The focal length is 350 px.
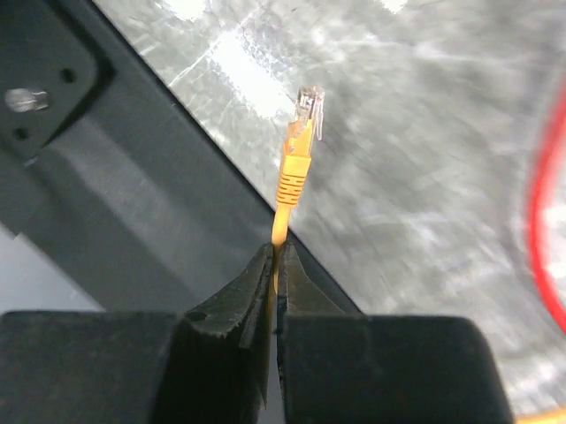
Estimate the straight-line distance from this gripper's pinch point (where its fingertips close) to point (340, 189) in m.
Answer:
0.04

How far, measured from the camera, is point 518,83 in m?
0.14

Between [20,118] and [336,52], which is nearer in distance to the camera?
[336,52]

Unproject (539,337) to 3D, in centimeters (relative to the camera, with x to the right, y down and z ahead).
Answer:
(12.8, 6.6, 17.7)

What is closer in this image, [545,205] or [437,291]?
[545,205]

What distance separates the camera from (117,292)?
0.20 meters

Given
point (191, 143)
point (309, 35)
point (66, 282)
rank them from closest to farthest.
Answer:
point (309, 35) → point (191, 143) → point (66, 282)

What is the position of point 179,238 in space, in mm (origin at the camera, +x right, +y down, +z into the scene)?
(-57, 15, 181)

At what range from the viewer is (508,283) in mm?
169

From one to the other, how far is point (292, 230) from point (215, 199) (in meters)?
0.04

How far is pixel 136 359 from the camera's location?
0.103ft

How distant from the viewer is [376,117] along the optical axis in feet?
0.49

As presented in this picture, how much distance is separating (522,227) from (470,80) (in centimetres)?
7.1

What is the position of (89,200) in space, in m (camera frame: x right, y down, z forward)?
(-0.104, -0.005, 0.179)

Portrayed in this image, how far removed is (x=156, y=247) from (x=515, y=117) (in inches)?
7.05

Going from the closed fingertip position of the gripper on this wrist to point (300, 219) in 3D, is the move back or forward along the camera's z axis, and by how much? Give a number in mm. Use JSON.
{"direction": "forward", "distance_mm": 23}

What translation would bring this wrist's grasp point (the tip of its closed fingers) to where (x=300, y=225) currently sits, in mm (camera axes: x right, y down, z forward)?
(11, -11, 24)

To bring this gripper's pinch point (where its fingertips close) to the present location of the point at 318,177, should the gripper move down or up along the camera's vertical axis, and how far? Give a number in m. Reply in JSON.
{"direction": "up", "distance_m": 0.034}

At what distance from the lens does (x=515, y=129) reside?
0.471 feet

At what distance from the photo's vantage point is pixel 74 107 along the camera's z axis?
0.521 ft

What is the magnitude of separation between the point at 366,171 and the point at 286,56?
0.201ft

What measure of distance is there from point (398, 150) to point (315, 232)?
55 mm

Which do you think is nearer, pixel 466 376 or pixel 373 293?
pixel 466 376

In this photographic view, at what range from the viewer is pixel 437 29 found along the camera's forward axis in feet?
0.44

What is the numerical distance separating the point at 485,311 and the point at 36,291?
0.832 ft

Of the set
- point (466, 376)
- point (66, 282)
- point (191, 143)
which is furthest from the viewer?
point (66, 282)

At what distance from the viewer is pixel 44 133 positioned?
0.17m
